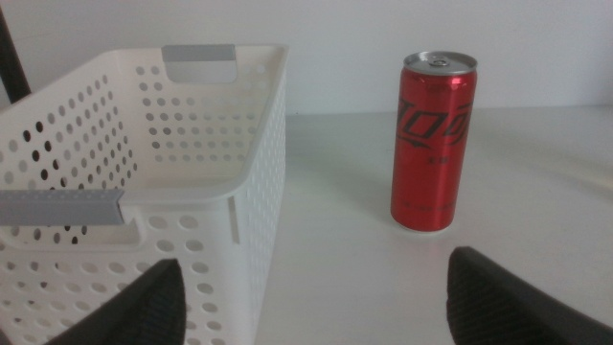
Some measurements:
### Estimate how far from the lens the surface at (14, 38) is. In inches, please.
Approximately 22.3in.

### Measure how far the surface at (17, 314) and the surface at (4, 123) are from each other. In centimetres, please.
Approximately 11.7cm.

